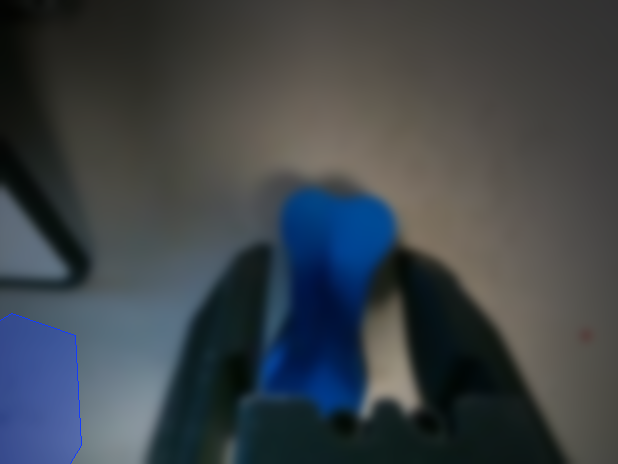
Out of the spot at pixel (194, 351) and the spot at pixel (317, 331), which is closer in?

the spot at pixel (194, 351)

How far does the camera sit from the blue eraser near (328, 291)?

10.8 centimetres

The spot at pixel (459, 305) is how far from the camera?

8.8 centimetres

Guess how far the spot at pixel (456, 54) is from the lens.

11.0 centimetres

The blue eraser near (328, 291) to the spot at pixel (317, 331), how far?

1.2 centimetres

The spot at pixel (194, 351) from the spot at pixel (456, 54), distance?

10.6 centimetres

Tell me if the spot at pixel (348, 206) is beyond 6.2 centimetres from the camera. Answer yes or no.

yes

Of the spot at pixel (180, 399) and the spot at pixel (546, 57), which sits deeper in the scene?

the spot at pixel (546, 57)

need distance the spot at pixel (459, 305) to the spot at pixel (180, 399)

6.3 centimetres

